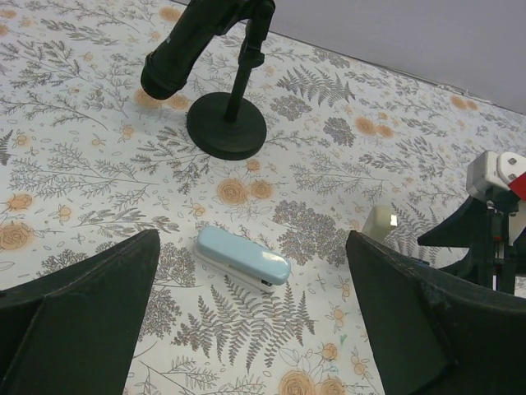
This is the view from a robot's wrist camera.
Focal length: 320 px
Physically, the light blue bar stapler is about 10.2 cm in length.
By my estimate, the light blue bar stapler is 33.2 cm from the camera.
